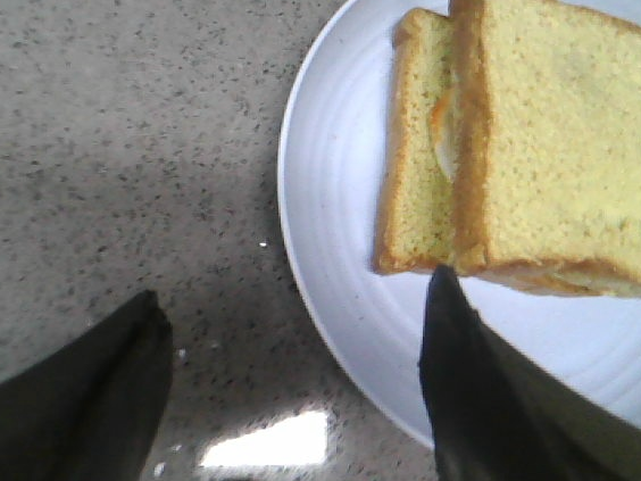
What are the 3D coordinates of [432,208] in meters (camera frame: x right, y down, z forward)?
(0.046, -0.013, 0.229)

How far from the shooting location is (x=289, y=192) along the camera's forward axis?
0.699 ft

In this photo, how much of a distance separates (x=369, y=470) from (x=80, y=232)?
149 millimetres

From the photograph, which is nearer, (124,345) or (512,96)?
(124,345)

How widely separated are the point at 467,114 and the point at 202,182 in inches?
4.35

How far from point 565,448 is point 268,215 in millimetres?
178

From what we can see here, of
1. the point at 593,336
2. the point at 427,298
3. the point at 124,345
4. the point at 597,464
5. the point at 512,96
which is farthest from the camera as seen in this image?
the point at 593,336

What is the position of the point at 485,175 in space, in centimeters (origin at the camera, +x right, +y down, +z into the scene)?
(5.6, -2.2, 19.0)

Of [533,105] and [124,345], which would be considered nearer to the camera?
[124,345]

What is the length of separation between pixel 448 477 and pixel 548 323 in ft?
0.574

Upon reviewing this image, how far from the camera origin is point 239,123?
24.2 centimetres

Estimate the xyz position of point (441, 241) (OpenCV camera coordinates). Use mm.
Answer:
(49, 0, 228)

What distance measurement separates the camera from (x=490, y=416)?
0.292ft

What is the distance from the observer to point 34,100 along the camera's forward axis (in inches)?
8.85

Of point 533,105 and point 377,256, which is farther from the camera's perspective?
point 377,256

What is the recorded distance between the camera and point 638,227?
0.211 metres

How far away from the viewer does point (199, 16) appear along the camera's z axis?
0.247 metres

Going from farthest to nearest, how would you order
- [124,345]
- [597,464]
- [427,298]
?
[427,298]
[124,345]
[597,464]

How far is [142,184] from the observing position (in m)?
0.229

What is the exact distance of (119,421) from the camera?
0.290ft

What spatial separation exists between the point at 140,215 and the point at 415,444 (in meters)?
0.147

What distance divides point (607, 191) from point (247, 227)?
14.0 cm

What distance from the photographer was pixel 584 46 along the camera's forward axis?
0.222 metres
